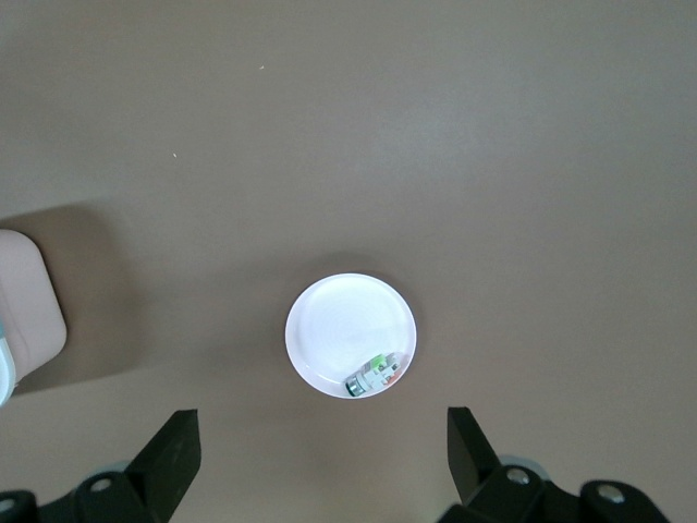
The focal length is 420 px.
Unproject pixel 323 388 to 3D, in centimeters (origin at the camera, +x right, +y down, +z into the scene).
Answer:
(-3.9, 18.2, 61.2)

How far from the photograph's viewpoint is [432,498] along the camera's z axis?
65.1 centimetres

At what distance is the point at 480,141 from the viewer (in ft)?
1.842

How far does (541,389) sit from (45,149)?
31.01 inches

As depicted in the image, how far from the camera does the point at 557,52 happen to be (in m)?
0.540

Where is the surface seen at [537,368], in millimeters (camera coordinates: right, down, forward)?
(272, 154, 611)

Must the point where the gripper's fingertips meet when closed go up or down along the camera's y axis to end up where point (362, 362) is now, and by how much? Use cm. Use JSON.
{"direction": "down", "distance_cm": 8.4}

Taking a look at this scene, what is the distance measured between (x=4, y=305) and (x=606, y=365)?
0.801 m

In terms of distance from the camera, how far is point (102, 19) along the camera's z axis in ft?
1.809

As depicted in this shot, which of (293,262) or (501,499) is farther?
(293,262)

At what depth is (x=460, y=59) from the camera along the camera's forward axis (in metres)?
0.545

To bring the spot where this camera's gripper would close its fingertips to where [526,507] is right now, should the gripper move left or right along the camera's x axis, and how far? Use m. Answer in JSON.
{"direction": "right", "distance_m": 0.050}

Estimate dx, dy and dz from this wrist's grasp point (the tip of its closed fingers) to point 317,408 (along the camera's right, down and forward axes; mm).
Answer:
(-40, 158, 469)

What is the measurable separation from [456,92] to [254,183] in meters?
0.297

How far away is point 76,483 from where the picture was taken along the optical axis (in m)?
0.667

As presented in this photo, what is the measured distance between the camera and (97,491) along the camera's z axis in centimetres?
10.1

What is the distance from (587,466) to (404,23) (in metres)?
0.690

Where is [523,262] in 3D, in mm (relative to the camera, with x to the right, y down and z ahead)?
(240, -2, 587)

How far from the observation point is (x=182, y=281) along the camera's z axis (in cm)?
60.8

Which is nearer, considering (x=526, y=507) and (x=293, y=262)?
(x=526, y=507)

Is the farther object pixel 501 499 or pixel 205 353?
pixel 205 353

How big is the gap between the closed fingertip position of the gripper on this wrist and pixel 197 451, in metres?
0.047

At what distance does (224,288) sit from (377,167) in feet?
0.905

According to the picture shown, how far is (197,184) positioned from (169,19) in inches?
8.52

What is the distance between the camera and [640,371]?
60.7 centimetres
